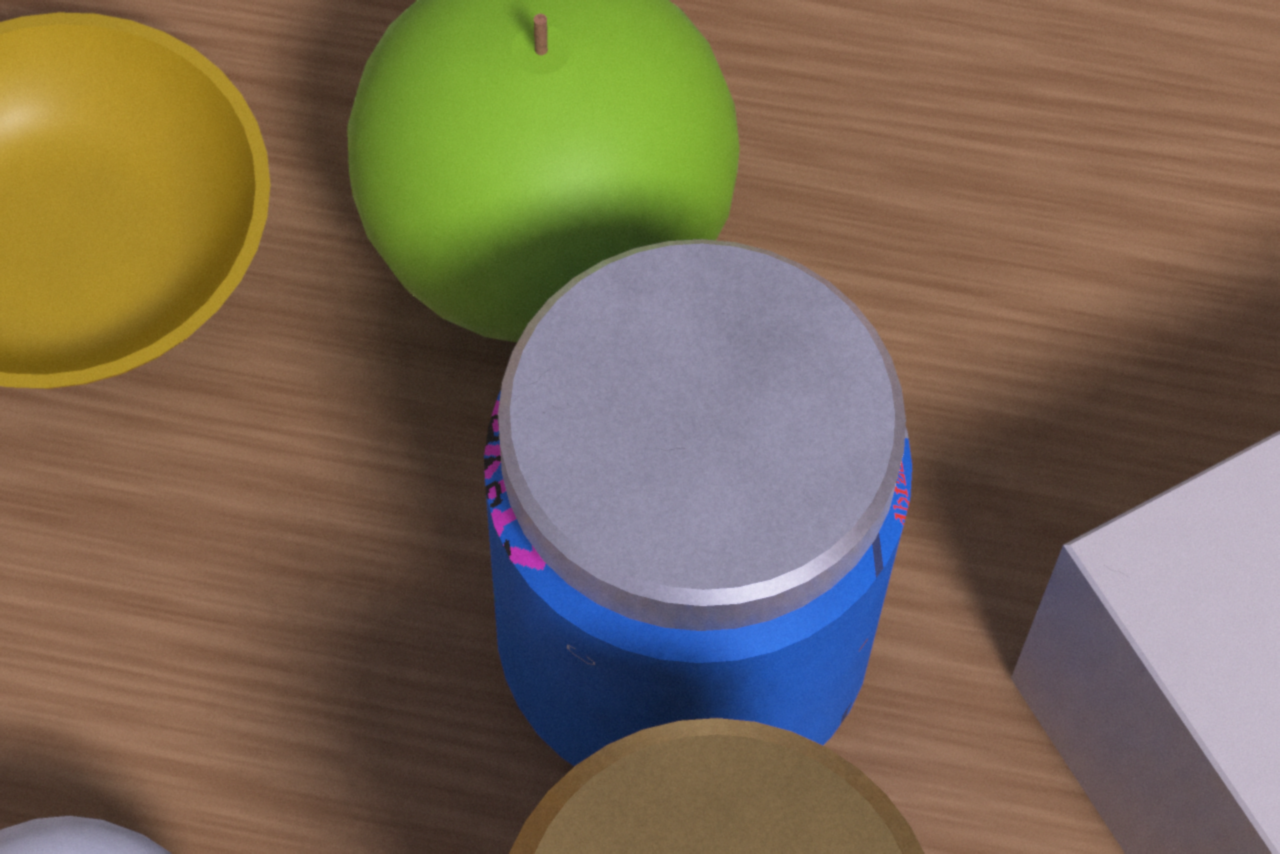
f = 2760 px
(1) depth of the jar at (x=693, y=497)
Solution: ~45.3 centimeters.
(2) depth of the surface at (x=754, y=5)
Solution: ~61.6 centimeters.
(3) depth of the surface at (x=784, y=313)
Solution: ~46.9 centimeters.
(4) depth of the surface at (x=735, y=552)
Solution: ~44.9 centimeters.
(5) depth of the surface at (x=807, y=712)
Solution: ~50.4 centimeters.
